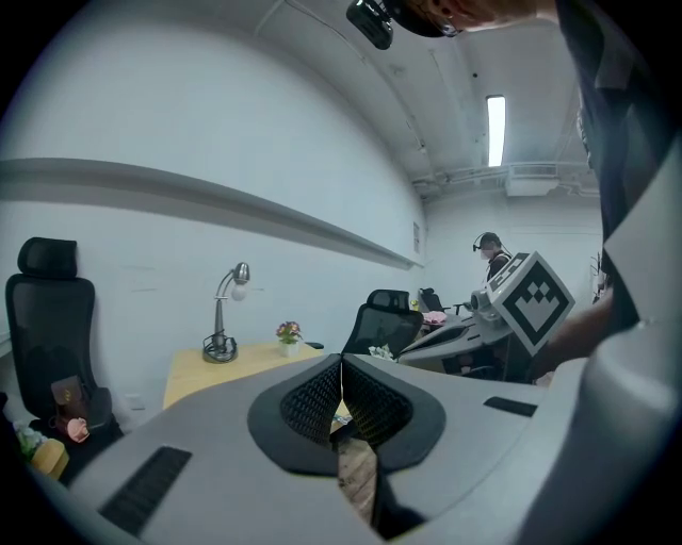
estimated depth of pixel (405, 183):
257.6 centimeters
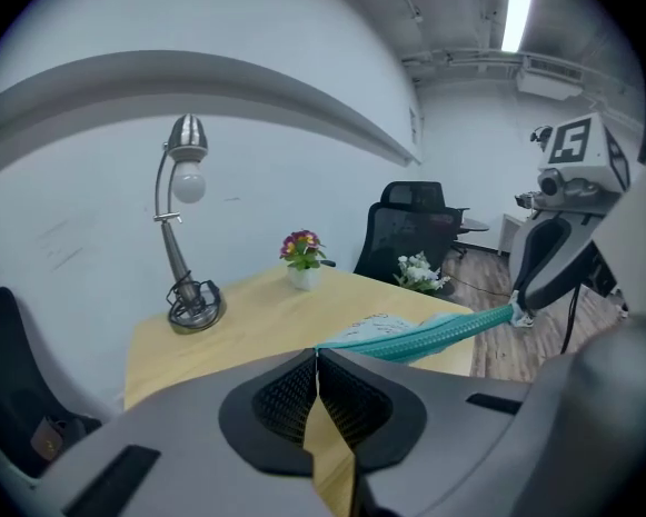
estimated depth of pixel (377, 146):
148.2 centimeters
